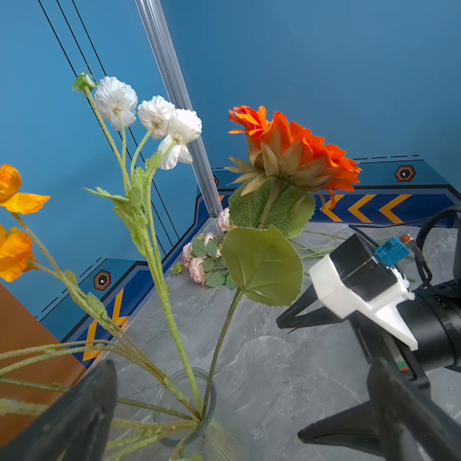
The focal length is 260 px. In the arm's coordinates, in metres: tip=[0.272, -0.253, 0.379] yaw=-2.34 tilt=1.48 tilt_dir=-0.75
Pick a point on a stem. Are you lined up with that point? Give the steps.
Stem: at (276, 181)
Where the gripper would land if it went straight down: below the image
Gap right in the image ≈ 0.030 m
Gap up in the image ≈ 0.129 m
Image right, in the arm's axes = (cos(yaw), sin(yaw)) = (cos(-2.34), sin(-2.34)) = (-0.696, -0.718)
Image up, in the arm's axes = (-sin(yaw), cos(yaw)) = (0.718, -0.696)
Move = gap right · image right + gap up · image up = 0.030 · (-0.696, -0.718) + 0.129 · (0.718, -0.696) = (0.072, -0.111) m
Target = tip + move = (0.272, -0.253) + (0.072, -0.111) = (0.344, -0.364) m
Distance to move = √(0.072² + (-0.111)²) = 0.132 m
Lined up (within 0.02 m)? 0.132 ≥ 0.02, so no
